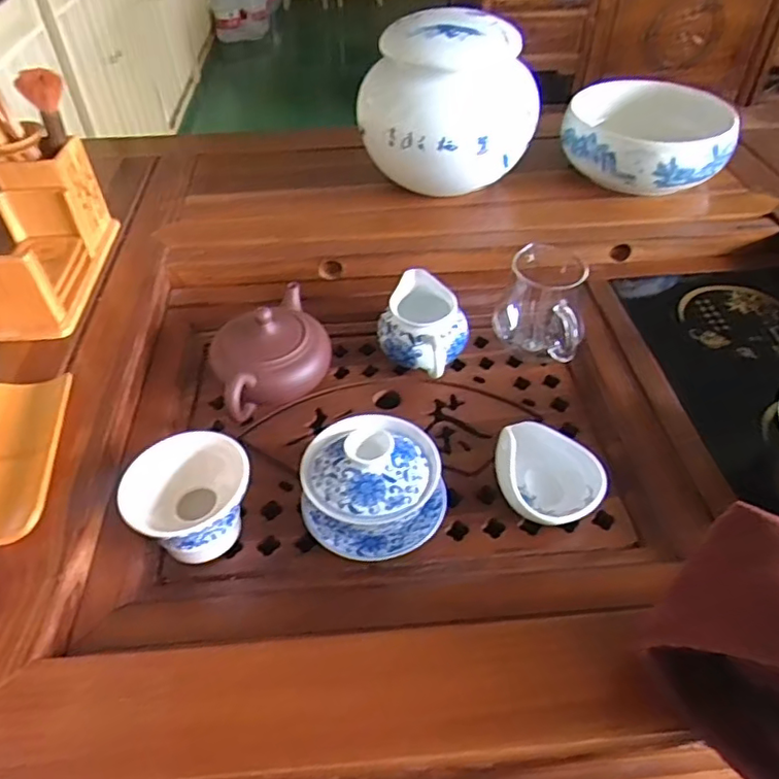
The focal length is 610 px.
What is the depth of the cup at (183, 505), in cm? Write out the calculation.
Endpoints: (189, 431), (188, 564)
Real size ≈ 9.4 cm
Apparent size = √((189 - 188)² + (564 - 431)²) = 133 px
Distance from the camera = focal length × real size / apparent size = 610 × 9.4 / 133 = 43.1 cm
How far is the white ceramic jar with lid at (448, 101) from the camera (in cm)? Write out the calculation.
Endpoints: (448, 7), (448, 197)
Real size ≈ 20.4 cm
Apparent size = 197 - 7 = 190 px
Distance from the camera = focal length × real size / apparent size = 610 × 20.4 / 190 = 65.5 cm
